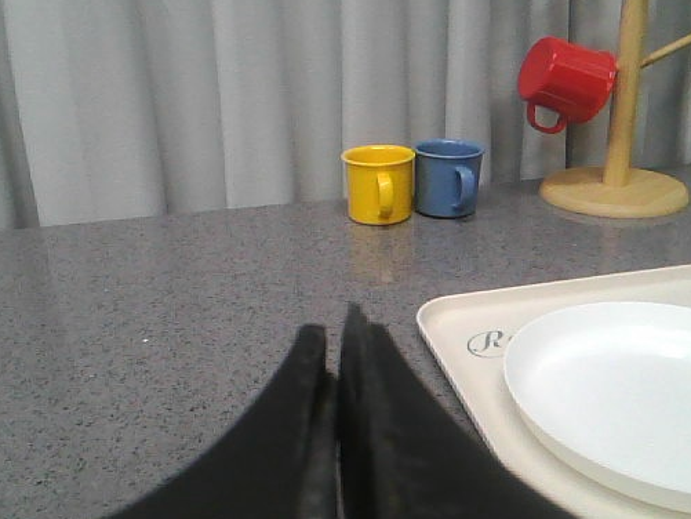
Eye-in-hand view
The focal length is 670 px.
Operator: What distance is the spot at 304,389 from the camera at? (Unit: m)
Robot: 0.096 m
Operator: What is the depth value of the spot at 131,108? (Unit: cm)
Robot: 69.9 cm
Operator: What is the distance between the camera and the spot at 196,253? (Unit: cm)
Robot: 64.7 cm
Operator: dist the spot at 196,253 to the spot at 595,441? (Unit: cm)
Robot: 40.4 cm
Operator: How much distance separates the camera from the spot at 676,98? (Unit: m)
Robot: 0.827 m
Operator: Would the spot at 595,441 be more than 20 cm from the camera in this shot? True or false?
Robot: true
